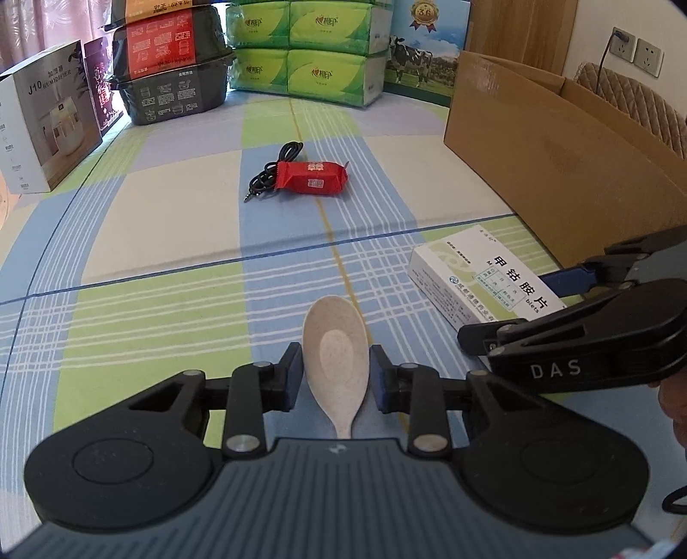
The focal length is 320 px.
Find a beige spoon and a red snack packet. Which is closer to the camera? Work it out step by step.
Beige spoon: pixel (335, 336), depth ≈ 15.7 cm
Red snack packet: pixel (311, 177), depth ≈ 26.3 cm
Comparison: 15.7 < 26.3
Answer: beige spoon
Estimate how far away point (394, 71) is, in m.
0.469
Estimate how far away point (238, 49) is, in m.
0.428
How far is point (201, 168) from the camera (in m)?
0.309
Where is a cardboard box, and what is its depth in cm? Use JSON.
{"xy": [588, 179], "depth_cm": 18.2}
